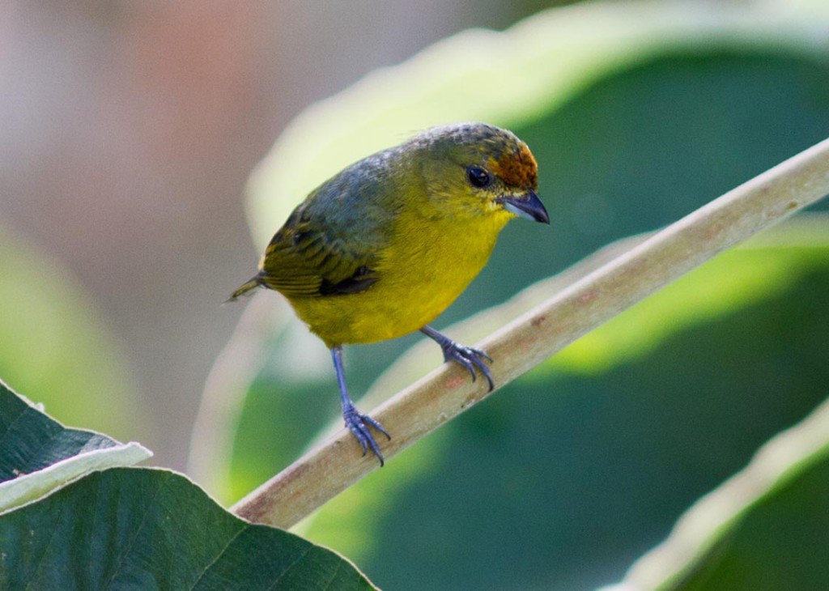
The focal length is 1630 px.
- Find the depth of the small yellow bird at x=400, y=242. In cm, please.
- 41.6 centimetres.
